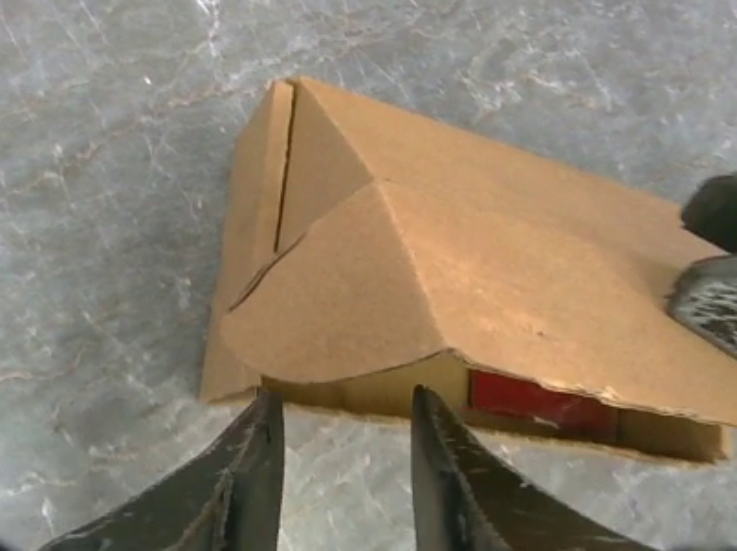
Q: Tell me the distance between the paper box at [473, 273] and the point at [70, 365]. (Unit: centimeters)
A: approximately 14.5 centimeters
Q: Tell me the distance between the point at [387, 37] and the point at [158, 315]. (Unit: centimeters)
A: approximately 14.8 centimeters
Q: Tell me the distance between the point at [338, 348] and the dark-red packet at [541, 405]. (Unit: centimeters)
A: approximately 17.5 centimeters
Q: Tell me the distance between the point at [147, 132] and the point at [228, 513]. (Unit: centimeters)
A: approximately 18.3 centimeters
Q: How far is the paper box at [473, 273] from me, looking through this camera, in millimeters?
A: approximately 119 millimeters
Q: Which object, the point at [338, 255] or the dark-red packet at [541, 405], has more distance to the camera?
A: the dark-red packet at [541, 405]
